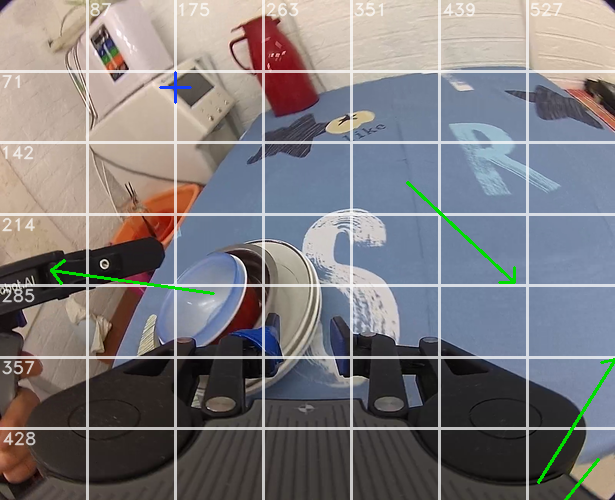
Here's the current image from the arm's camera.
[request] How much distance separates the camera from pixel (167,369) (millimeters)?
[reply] 69 mm.
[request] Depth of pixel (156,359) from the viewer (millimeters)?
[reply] 75 mm.
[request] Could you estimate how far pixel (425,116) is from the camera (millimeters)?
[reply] 473 mm.
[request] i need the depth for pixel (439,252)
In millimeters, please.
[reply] 279 mm.
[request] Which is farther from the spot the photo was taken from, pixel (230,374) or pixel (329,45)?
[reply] Pixel (329,45).
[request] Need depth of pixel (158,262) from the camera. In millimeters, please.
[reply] 153 mm.
